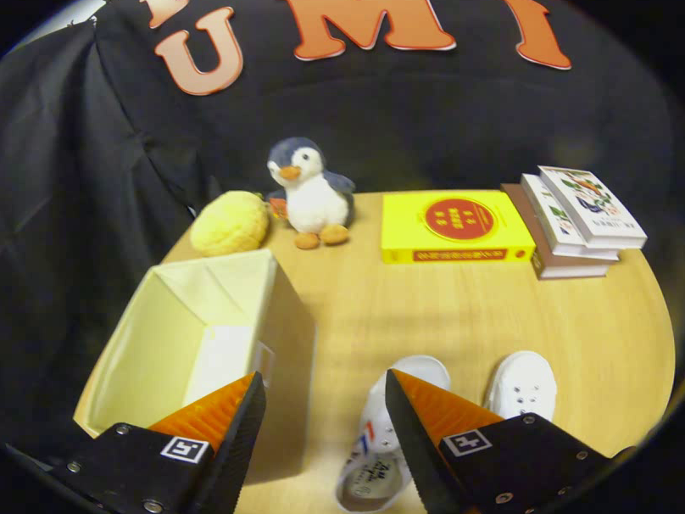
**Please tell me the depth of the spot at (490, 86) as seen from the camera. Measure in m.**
0.468 meters.

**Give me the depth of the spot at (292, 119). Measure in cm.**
69.4 centimeters.

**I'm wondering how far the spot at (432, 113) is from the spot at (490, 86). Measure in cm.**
18.4 centimeters.

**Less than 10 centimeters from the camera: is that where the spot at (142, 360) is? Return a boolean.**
False

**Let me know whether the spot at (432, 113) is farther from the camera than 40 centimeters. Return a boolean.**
True

